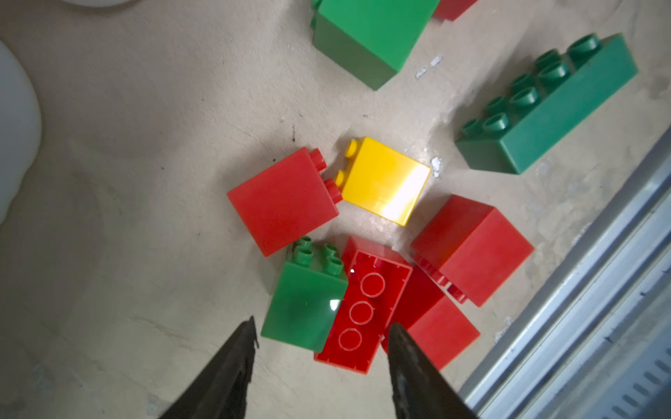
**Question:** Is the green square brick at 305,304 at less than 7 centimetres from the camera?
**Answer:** no

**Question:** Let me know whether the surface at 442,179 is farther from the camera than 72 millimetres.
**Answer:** yes

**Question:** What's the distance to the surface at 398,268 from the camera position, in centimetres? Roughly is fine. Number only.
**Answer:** 13

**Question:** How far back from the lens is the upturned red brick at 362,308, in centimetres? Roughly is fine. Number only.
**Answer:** 13

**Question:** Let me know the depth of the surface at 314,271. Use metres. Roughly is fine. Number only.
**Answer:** 0.11

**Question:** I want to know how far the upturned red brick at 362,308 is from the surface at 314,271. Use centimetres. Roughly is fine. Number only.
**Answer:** 4

